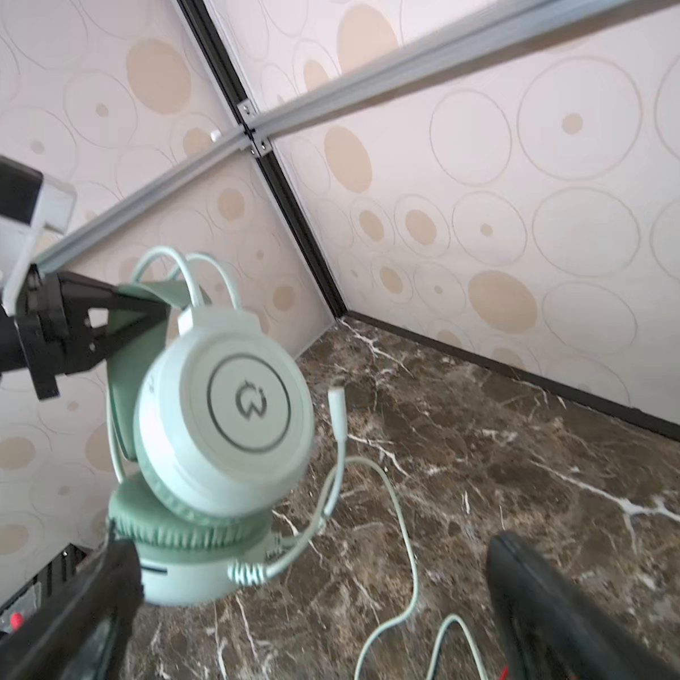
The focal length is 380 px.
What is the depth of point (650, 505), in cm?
38.7
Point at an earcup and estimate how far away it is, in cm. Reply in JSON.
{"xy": [145, 522], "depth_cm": 20.3}
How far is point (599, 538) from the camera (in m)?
0.387
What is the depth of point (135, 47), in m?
0.624
